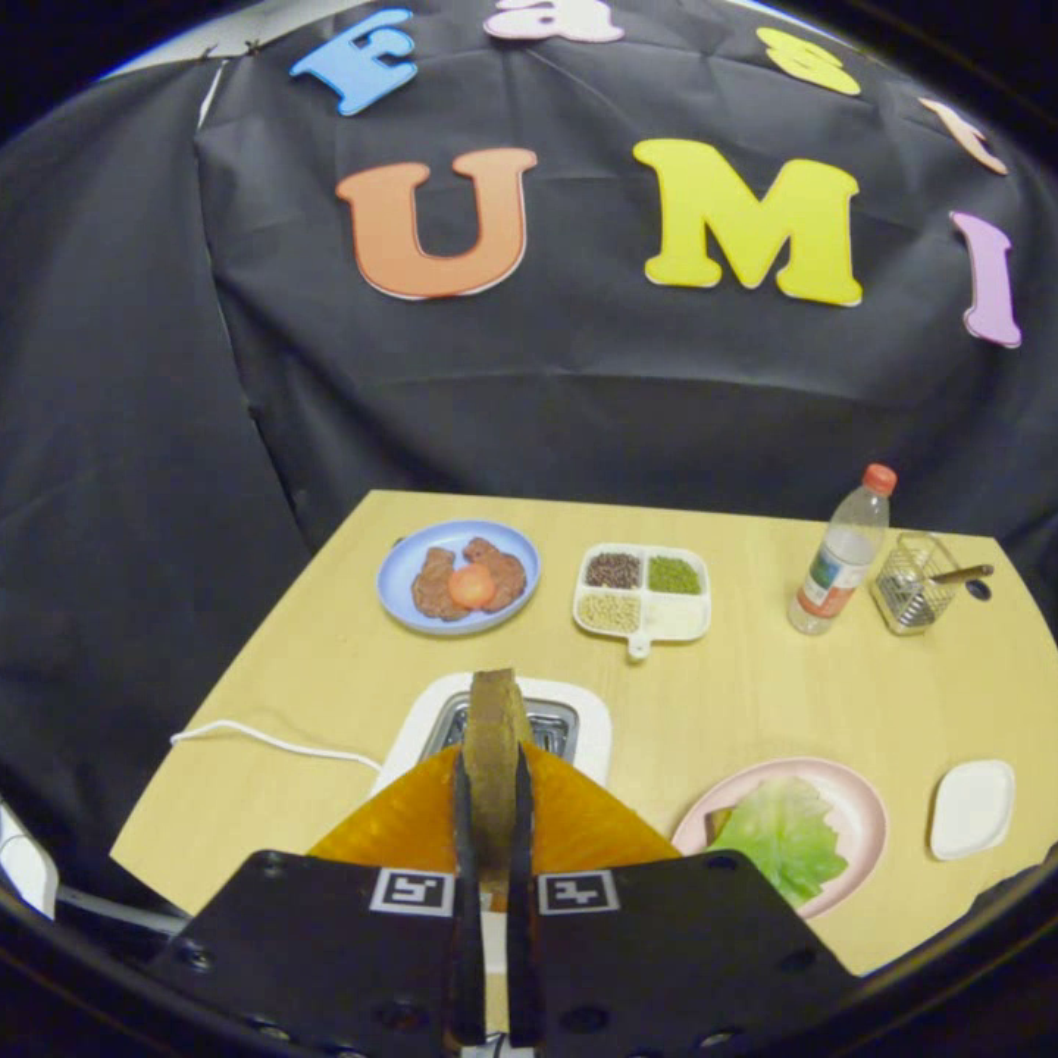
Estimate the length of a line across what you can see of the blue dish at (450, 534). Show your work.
Real size ≈ 20.2 cm
Opposite edges: (376, 578), (538, 578)
Apparent size = 538 - 376 = 162 px
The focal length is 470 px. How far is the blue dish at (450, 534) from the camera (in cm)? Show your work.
Distance from the camera = focal length * real size / apparent size = 470 * 20.2 / 162 = 58.6 cm
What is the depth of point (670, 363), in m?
0.67
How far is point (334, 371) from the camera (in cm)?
71.0
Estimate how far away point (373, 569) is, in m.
0.62
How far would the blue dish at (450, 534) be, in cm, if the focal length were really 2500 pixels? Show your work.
Distance from the camera = focal length * real size / apparent size = 2500 * 20.2 / 162 = 311.7 cm
